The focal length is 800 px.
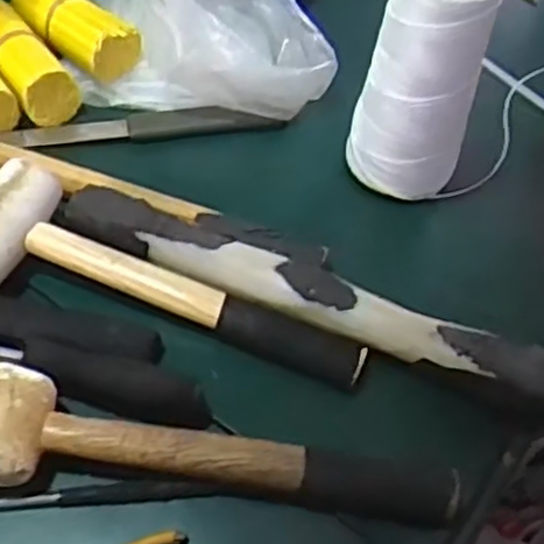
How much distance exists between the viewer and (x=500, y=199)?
1.894 feet

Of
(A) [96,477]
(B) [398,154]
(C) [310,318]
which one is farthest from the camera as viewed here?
(B) [398,154]

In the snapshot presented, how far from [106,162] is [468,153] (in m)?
0.282

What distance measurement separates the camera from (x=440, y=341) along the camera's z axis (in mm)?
460

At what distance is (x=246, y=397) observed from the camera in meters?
0.474

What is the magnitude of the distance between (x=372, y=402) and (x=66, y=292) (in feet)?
0.666

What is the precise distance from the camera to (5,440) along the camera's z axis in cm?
39.7

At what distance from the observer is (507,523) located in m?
0.959

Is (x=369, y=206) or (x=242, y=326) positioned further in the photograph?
(x=369, y=206)

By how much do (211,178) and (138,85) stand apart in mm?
91

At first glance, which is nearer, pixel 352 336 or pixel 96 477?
pixel 96 477

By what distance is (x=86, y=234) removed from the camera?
1.651 feet

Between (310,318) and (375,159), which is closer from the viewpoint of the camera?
(310,318)

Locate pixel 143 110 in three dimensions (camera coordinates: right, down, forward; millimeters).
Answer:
(-99, -125, 614)

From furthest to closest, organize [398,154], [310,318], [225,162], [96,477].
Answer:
[225,162] > [398,154] > [310,318] > [96,477]

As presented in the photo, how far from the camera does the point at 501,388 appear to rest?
0.465m

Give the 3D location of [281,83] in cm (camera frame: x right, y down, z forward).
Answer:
(0.7, -13.7, 58.3)

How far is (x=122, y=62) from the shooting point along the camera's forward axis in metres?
0.629

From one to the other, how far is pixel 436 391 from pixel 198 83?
0.275m

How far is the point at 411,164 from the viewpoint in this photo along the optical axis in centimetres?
55.8

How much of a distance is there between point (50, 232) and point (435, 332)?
0.242 m

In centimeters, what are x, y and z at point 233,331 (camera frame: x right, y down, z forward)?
(-2.3, 3.6, 47.6)

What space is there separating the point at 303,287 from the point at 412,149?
0.469 ft
